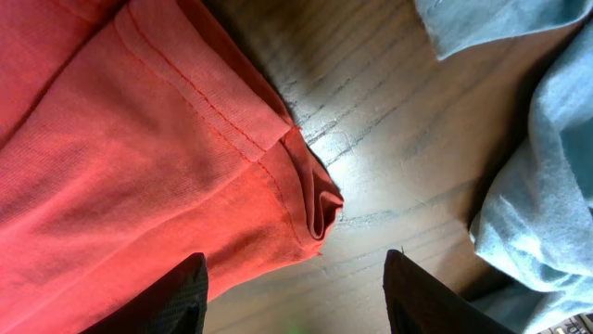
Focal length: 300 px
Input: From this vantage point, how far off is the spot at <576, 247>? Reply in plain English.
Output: Roughly 11.7 cm from the viewpoint.
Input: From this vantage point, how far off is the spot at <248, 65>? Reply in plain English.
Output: Roughly 9.8 cm from the viewpoint.
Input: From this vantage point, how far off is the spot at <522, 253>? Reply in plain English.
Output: Roughly 14.3 cm from the viewpoint.
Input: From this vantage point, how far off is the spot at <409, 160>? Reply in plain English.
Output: Roughly 13.7 cm from the viewpoint.
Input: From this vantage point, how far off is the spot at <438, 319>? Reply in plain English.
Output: Roughly 6.2 cm from the viewpoint.
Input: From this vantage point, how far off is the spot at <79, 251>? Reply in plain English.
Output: Roughly 12.4 cm from the viewpoint.
